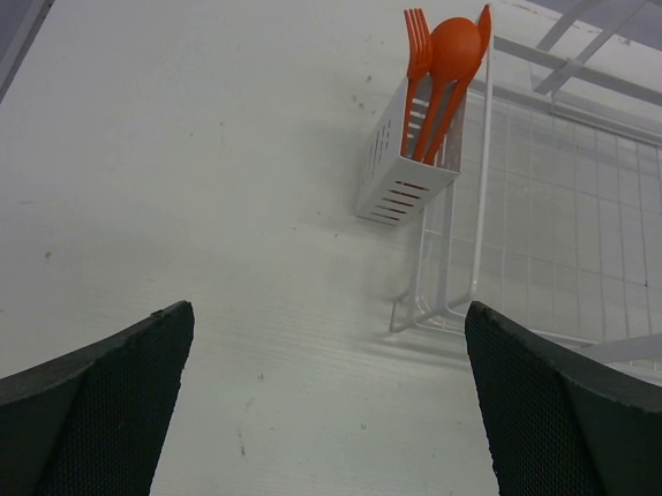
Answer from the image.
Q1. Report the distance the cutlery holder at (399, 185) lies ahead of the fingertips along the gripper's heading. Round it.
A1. 8 inches.

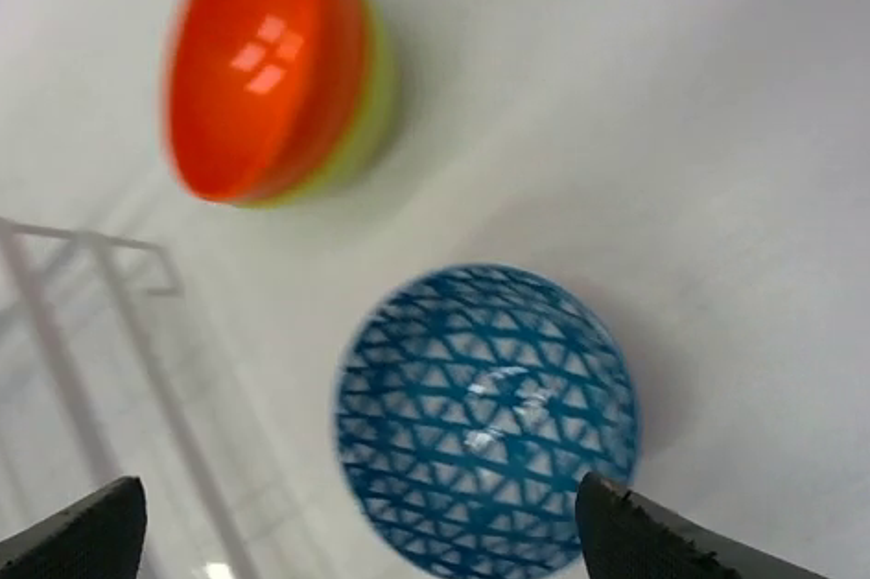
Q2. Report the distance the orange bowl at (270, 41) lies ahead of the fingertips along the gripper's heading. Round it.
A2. 10 inches.

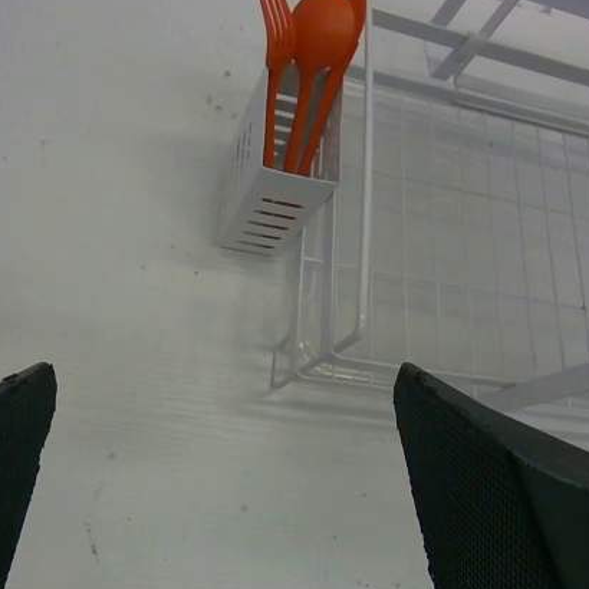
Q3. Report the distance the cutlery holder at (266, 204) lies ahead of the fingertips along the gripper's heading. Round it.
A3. 8 inches.

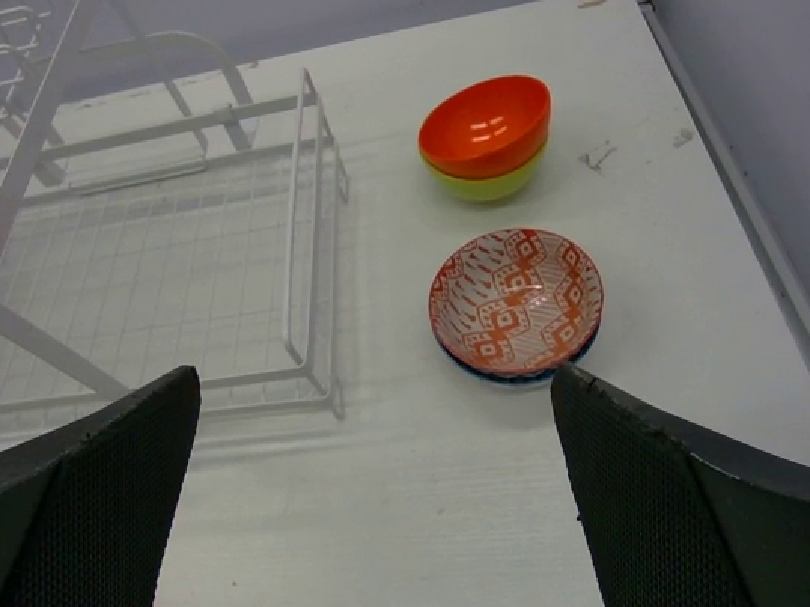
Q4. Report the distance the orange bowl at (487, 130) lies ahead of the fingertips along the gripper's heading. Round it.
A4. 14 inches.

